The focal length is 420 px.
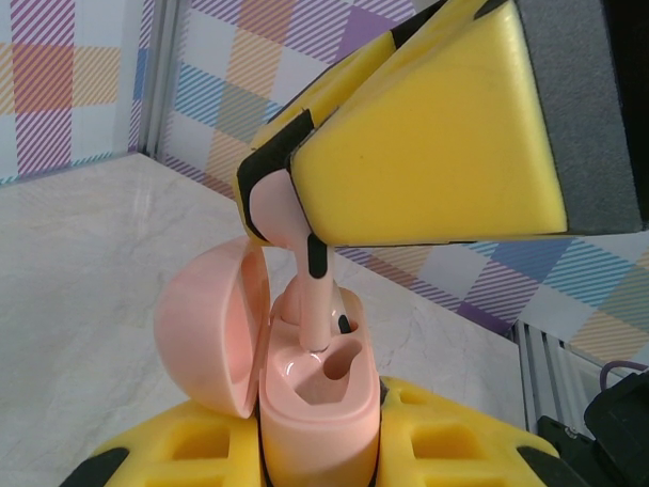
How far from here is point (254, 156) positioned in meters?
0.076

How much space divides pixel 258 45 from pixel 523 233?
710mm

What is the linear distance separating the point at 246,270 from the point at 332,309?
1.9 centimetres

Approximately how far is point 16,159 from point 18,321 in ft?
1.011

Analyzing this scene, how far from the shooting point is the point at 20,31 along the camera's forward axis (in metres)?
0.504

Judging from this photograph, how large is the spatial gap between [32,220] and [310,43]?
0.462 metres

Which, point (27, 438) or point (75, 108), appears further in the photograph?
point (75, 108)

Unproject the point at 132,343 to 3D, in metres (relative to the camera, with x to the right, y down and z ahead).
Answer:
(-0.184, 0.096, 0.398)

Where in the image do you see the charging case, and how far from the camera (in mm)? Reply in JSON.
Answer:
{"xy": [314, 414], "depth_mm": 62}

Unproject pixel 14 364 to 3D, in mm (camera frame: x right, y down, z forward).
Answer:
(-256, 100, 339)

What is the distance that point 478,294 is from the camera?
2.302 feet

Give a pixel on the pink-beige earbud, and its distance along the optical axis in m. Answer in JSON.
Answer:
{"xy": [271, 206], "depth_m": 0.071}

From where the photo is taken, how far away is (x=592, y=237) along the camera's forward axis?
61.4 cm

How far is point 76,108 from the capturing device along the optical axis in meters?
0.626

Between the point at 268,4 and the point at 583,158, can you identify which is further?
the point at 268,4

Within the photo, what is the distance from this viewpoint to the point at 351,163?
6.0cm

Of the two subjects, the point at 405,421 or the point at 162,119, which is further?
the point at 162,119

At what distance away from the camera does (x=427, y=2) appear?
5.13 inches

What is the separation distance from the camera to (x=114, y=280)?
0.459 meters
